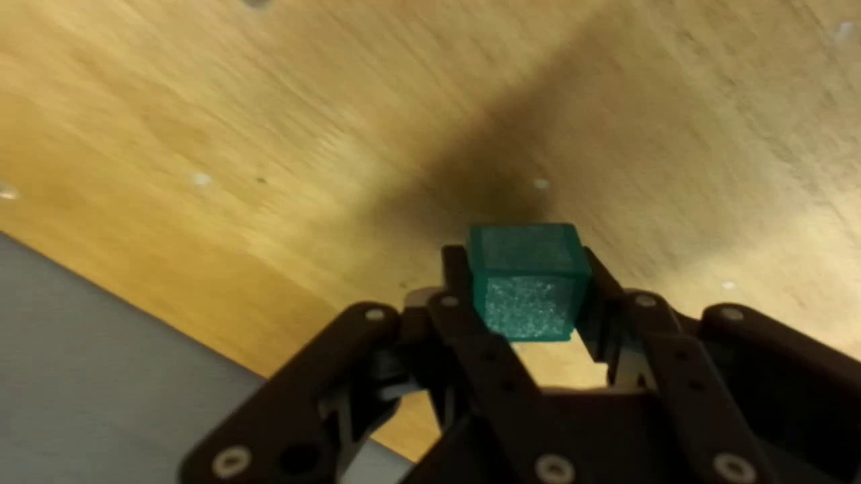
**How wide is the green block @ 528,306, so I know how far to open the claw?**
3.4 cm

